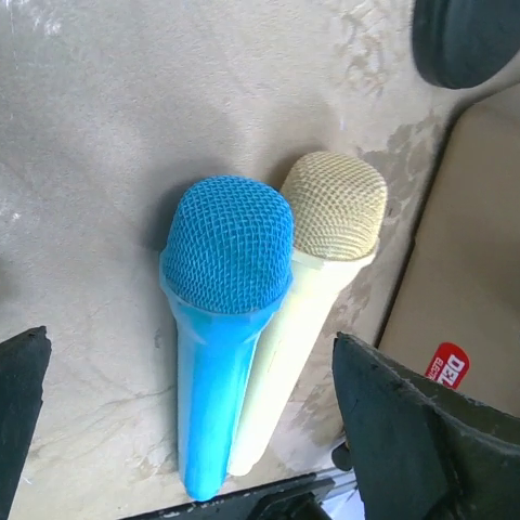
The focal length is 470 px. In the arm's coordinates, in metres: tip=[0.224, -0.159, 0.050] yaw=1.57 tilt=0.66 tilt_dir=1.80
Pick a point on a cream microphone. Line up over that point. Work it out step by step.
Cream microphone: pixel (330, 232)
Going straight down, the gripper lands at: (119, 263)
Offset right in the picture ≈ 0.071 m
Offset up in the picture ≈ 0.008 m
Picture right, in the arm's axes = (cos(yaw), sin(yaw)) = (cos(1.57), sin(1.57)) = (0.001, 1.000)
Picture up, in the arm's axes = (-sin(yaw), cos(yaw)) = (-1.000, 0.001)
Move = offset right × picture right + offset up × picture up = 0.071 × (0.001, 1.000) + 0.008 × (-1.000, 0.001) = (-0.008, 0.071) m
Target = tip + move = (0.224, -0.159) + (-0.008, 0.071) = (0.216, -0.088) m
Distance to move = √((-0.008)² + 0.071²) = 0.071 m
Lined up before the move (within 0.02 m)? 0.071 ≥ 0.02, so no
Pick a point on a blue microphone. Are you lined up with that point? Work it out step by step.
Blue microphone: pixel (226, 282)
Going straight down, the gripper lands at: (119, 263)
Offset right in the picture ≈ 0.019 m
Offset up in the picture ≈ 0.010 m (as if seen from straight overhead; perspective puts the point's pixel below the landing spot)
Picture right, in the arm's axes = (cos(yaw), sin(yaw)) = (cos(1.57), sin(1.57)) = (0.001, 1.000)
Picture up, in the arm's axes = (-sin(yaw), cos(yaw)) = (-1.000, 0.001)
Move = offset right × picture right + offset up × picture up = 0.019 × (0.001, 1.000) + 0.010 × (-1.000, 0.001) = (-0.010, 0.019) m
Target = tip + move = (0.224, -0.159) + (-0.010, 0.019) = (0.214, -0.140) m
Distance to move = √((-0.010)² + 0.019²) = 0.021 m
Lined up (within 0.02 m)? 0.021 ≥ 0.02, so no
